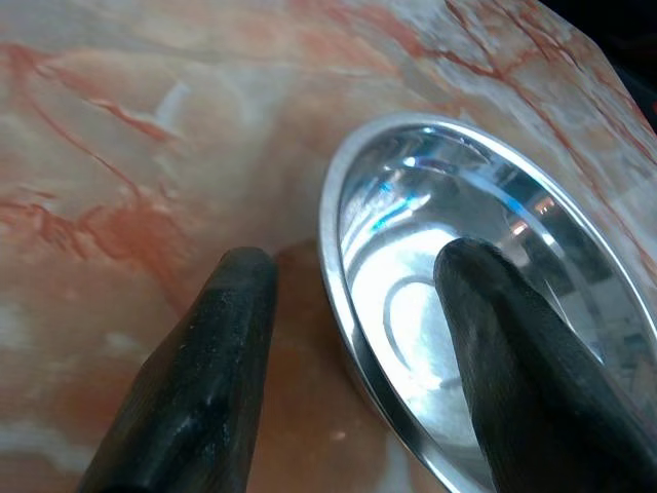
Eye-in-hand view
Given pixel (136, 72) and pixel (10, 111), the farther one from the lens is pixel (136, 72).
Comparing pixel (113, 55) and pixel (460, 31), the smaller distance from the camera belongs to pixel (113, 55).
Of pixel (44, 435) and pixel (177, 149), the one farther from the camera is pixel (177, 149).
As far as I can tell, pixel (377, 269) is 0.165 m from the camera.
